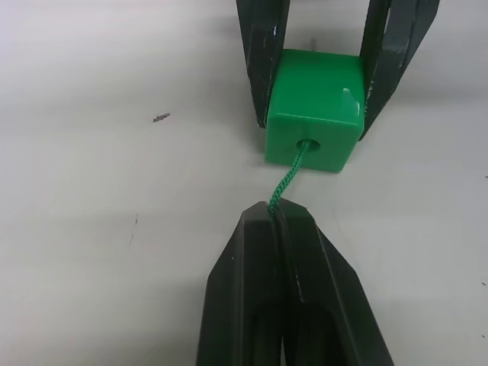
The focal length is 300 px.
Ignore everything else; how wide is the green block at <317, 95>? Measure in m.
0.027 meters
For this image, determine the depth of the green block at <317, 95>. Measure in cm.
8.9 centimeters
